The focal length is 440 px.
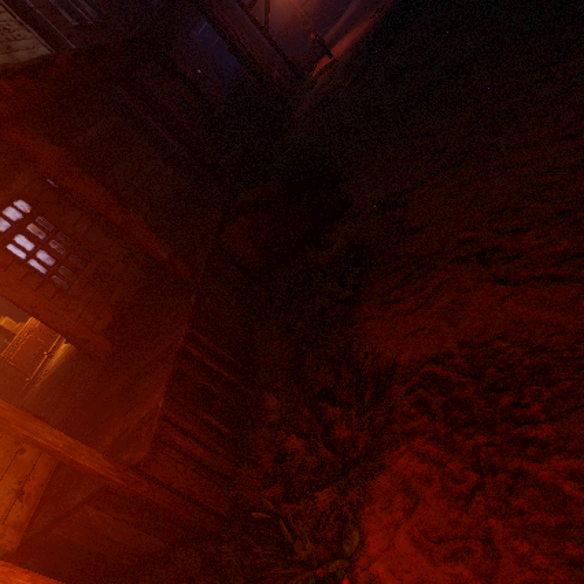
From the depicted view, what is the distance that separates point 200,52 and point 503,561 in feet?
87.4

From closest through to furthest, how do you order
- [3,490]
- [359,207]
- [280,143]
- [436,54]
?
[3,490] → [359,207] → [436,54] → [280,143]

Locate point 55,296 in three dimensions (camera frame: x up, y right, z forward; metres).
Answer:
(-0.09, -3.30, 6.07)

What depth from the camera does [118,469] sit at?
3.02 meters

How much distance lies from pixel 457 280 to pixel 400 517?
1.94 metres

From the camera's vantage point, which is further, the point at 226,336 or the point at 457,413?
the point at 226,336

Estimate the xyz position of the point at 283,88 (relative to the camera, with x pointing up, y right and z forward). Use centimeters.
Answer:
(757, -37, 1749)

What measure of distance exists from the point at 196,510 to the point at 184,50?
74.6 ft

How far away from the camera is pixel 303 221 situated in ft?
20.8

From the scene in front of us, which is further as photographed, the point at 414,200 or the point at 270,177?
the point at 270,177

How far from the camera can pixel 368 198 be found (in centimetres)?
598

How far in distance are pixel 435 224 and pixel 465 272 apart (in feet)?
3.09

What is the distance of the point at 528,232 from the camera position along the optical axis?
11.1 ft

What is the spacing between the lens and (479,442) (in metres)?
2.48

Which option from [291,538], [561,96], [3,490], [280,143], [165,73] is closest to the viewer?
[291,538]

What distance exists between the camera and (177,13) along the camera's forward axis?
16.6m

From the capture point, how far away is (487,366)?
2811 mm

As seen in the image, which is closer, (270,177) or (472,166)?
(472,166)

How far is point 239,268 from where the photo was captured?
664 centimetres

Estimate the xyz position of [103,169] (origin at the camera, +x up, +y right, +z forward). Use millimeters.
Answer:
(2447, -3850, 9158)

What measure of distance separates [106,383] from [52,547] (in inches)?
79.0

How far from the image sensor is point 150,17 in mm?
14264

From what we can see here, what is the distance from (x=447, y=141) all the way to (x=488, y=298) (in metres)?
2.87
